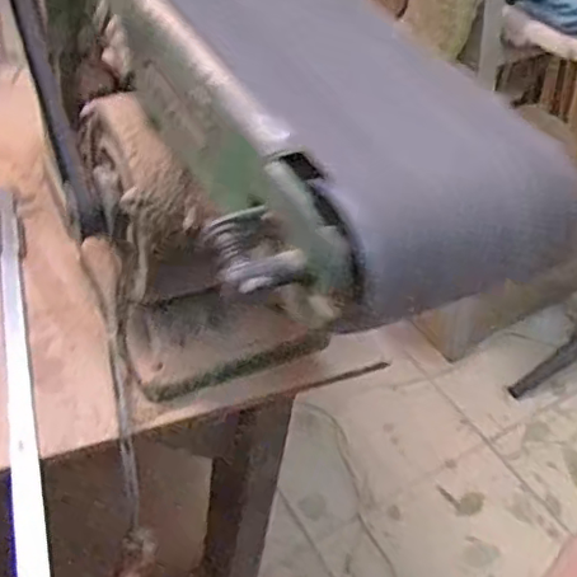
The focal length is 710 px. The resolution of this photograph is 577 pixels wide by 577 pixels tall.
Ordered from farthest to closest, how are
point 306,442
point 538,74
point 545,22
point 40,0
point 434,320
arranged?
point 538,74 > point 434,320 > point 306,442 > point 545,22 > point 40,0

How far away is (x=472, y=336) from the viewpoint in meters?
1.49

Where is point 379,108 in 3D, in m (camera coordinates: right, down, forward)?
(0.040, -0.080, 0.311)

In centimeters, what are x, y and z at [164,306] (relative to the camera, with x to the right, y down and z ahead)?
(-8.6, 1.2, 48.2)

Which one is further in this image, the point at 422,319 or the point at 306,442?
the point at 422,319

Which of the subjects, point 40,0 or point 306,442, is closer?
point 40,0

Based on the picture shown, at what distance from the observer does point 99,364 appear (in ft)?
1.70

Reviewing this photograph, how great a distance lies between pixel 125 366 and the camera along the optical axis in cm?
50.4

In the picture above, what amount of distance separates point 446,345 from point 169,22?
122.5 centimetres

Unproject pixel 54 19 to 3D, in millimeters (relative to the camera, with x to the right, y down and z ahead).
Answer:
(-163, -187, 465)

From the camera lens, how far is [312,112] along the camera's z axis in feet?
0.99

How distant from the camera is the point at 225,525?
83.1cm

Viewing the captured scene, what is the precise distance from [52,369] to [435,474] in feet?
3.10

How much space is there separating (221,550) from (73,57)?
0.59 m

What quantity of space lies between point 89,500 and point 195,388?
0.10m

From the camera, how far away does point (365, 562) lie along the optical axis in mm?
1168

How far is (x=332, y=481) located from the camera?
1.26 m

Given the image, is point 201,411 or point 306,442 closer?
point 201,411

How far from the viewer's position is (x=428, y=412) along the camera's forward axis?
1.39m

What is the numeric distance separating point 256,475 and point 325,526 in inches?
15.62

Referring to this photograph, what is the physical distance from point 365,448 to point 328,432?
0.233 feet

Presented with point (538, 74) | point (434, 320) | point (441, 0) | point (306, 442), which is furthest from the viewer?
point (538, 74)

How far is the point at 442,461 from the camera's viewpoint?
4.340 feet
